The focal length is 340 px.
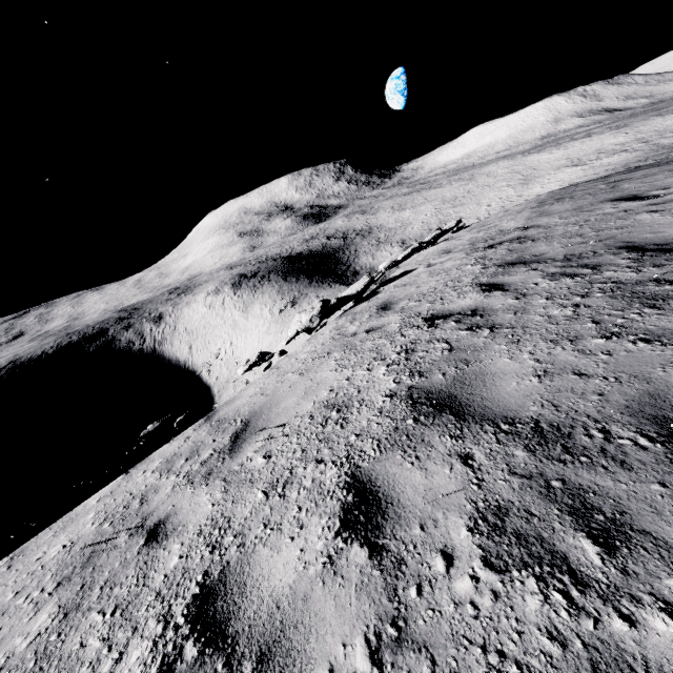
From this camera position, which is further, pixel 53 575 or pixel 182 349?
pixel 182 349

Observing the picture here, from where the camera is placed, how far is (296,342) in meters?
52.8

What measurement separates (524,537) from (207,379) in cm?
6509

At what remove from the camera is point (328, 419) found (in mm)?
3477

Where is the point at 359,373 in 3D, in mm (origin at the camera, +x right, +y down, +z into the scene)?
(286, 471, 4250)

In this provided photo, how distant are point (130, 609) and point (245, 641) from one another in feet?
3.69

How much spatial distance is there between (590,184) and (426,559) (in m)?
14.7

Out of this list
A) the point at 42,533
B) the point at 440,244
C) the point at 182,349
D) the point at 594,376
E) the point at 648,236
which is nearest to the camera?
the point at 594,376

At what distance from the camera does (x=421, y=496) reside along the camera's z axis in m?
2.10

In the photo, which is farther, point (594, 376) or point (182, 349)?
point (182, 349)

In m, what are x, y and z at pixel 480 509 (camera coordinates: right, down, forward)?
(0.81, 0.97, 1.89)

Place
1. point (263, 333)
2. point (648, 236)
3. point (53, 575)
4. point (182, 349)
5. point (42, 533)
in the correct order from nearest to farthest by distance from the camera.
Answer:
1. point (53, 575)
2. point (42, 533)
3. point (648, 236)
4. point (263, 333)
5. point (182, 349)

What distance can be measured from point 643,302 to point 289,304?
61392mm

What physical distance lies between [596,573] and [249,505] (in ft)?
7.36

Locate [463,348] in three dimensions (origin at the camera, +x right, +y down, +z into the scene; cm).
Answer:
(138, 13, 366)

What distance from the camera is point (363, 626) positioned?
1562mm

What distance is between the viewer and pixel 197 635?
5.98 ft

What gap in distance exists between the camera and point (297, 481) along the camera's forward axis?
8.93ft

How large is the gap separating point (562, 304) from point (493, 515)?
117 inches

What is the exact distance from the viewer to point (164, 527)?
9.84 ft

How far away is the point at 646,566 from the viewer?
1.42 meters

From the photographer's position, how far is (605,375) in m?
2.54

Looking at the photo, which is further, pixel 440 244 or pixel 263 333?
pixel 263 333
